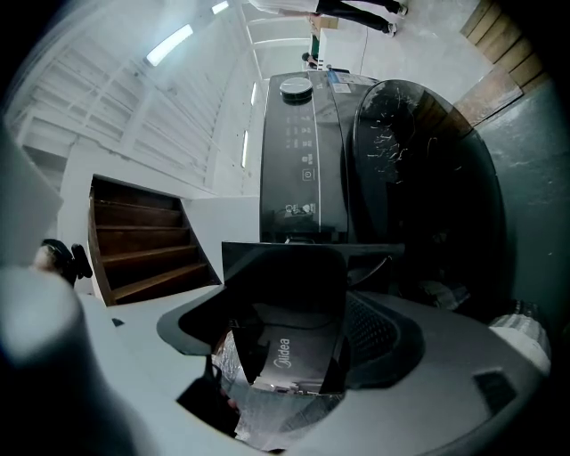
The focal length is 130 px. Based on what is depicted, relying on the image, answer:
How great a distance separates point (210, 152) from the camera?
234.5cm

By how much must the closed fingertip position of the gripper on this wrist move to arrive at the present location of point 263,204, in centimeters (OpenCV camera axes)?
(-3.0, -8.6, 10.2)

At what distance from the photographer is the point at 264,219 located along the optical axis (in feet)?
0.68

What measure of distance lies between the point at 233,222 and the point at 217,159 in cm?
165.4

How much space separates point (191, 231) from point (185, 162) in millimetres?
1180

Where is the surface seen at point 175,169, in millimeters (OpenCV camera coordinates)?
(-1674, -834, 1601)

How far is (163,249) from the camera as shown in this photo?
3.625 ft

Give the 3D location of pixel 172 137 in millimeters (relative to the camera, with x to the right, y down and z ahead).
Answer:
(-1689, -1296, 1425)

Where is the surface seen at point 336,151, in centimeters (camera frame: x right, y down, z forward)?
(7.7, -11.4, 18.8)

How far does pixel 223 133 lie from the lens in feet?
8.25

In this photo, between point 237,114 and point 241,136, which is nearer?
point 237,114

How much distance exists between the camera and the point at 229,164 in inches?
120.70

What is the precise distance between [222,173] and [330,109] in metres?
3.13

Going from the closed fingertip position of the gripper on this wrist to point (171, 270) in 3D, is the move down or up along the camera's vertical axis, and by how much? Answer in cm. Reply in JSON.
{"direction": "down", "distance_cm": 42.0}

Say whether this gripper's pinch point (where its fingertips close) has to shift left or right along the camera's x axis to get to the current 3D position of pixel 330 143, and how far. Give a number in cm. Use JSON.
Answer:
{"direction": "right", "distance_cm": 7.7}

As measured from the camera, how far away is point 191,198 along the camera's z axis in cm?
175.7

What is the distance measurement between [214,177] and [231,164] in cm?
102.6

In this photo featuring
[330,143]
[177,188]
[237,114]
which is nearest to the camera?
[330,143]

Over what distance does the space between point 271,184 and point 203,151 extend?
2.87 meters

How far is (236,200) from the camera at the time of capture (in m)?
1.70

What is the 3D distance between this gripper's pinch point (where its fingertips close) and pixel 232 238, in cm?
167.1

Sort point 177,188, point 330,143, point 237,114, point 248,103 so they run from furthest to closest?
point 248,103, point 237,114, point 177,188, point 330,143

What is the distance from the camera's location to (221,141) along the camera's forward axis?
248.4 centimetres

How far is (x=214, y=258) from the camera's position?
1594mm

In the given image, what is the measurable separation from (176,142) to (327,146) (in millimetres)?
2473

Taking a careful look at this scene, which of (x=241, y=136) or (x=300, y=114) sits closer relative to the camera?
(x=300, y=114)

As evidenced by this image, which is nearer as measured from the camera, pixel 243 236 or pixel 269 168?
pixel 269 168
